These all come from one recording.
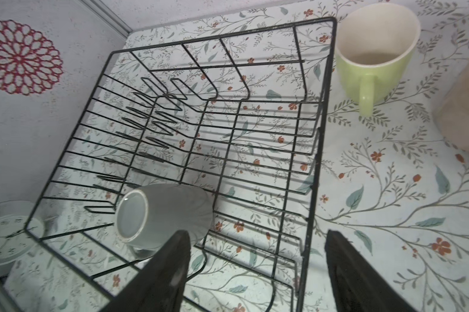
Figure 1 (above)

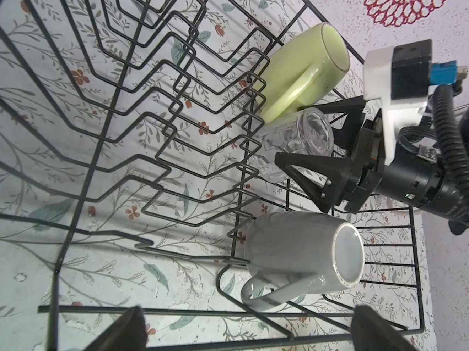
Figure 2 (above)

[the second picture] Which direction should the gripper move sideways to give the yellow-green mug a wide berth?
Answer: left
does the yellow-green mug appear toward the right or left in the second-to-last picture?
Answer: right
